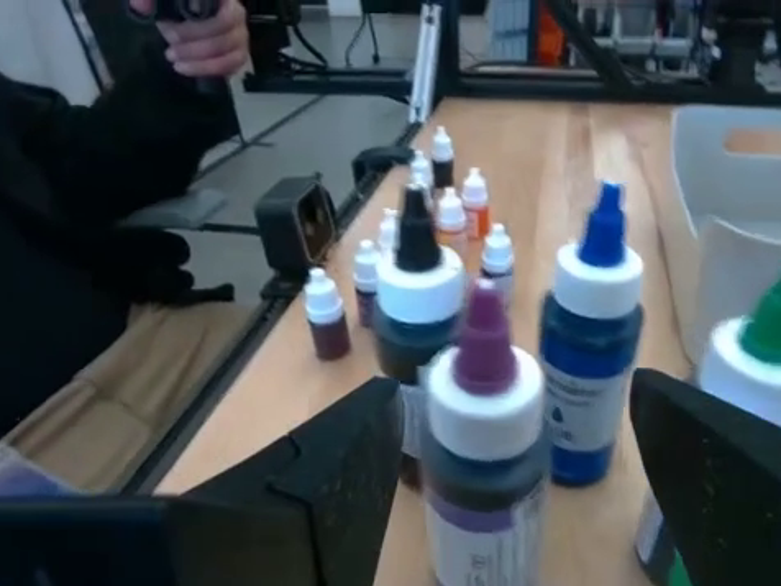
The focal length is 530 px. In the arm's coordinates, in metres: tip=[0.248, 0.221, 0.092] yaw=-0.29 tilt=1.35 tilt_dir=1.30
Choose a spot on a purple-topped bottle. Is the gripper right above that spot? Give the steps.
Purple-topped bottle: at (479, 435)
Spot straight below the gripper: (518, 503)
Gap right in the picture: about -0.009 m
Gap up in the picture: about 0.003 m
Picture right, in the arm's axes = (cos(yaw), sin(yaw)) = (cos(-0.29), sin(-0.29)) = (0.958, -0.286)
Picture up, in the arm's axes = (-sin(yaw), cos(yaw)) = (0.286, 0.958)
Move = gap right * picture right + gap up * picture up = -0.009 * (0.958, -0.286) + 0.003 * (0.286, 0.958) = (-0.008, 0.005) m
Target = tip + move = (0.248, 0.221) + (-0.008, 0.005) = (0.240, 0.226) m
Length of the move = sqrt((-0.008)^2 + 0.005^2) = 0.009 m
Lined up (within 0.02 m)? 0.009 < 0.02, so yes
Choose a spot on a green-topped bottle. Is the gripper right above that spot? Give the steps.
Green-topped bottle: at (770, 365)
Spot straight below the gripper: (518, 503)
Gap right in the picture: about 0.061 m
Gap up in the picture: about 0.016 m
Picture right, in the arm's axes = (cos(yaw), sin(yaw)) = (cos(-0.29), sin(-0.29)) = (0.958, -0.286)
Picture up, in the arm's axes = (-sin(yaw), cos(yaw)) = (0.286, 0.958)
Move = gap right * picture right + gap up * picture up = 0.061 * (0.958, -0.286) + 0.016 * (0.286, 0.958) = (0.063, -0.002) m
Target = tip + move = (0.248, 0.221) + (0.063, -0.002) = (0.311, 0.219) m
Length of the move = sqrt(0.063^2 + (-0.002)^2) = 0.063 m
Lined up (within 0.02 m)? 0.063 >= 0.02, so no
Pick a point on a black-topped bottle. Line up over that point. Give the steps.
Black-topped bottle: at (417, 296)
Spot straight below the gripper: (518, 503)
Gap right in the picture: about -0.028 m
Gap up in the picture: about 0.054 m
Picture right, in the arm's axes = (cos(yaw), sin(yaw)) = (cos(-0.29), sin(-0.29)) = (0.958, -0.286)
Picture up, in the arm's axes = (-sin(yaw), cos(yaw)) = (0.286, 0.958)
Move = gap right * picture right + gap up * picture up = -0.028 * (0.958, -0.286) + 0.054 * (0.286, 0.958) = (-0.011, 0.060) m
Target = tip + move = (0.248, 0.221) + (-0.011, 0.060) = (0.237, 0.281) m
Length of the move = sqrt((-0.011)^2 + 0.060^2) = 0.061 m
Already lined up (within 0.02 m)? 0.061 >= 0.02, so no
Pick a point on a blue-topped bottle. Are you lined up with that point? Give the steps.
Blue-topped bottle: at (591, 335)
Spot straight below the gripper: (518, 503)
Gap right in the picture: about 0.027 m
Gap up in the picture: about 0.054 m
Picture right, in the arm's axes = (cos(yaw), sin(yaw)) = (cos(-0.29), sin(-0.29)) = (0.958, -0.286)
Picture up, in the arm's axes = (-sin(yaw), cos(yaw)) = (0.286, 0.958)
Move = gap right * picture right + gap up * picture up = 0.027 * (0.958, -0.286) + 0.054 * (0.286, 0.958) = (0.041, 0.044) m
Target = tip + move = (0.248, 0.221) + (0.041, 0.044) = (0.289, 0.265) m
Length of the move = sqrt(0.041^2 + 0.044^2) = 0.060 m
Lined up (within 0.02 m)? 0.060 >= 0.02, so no
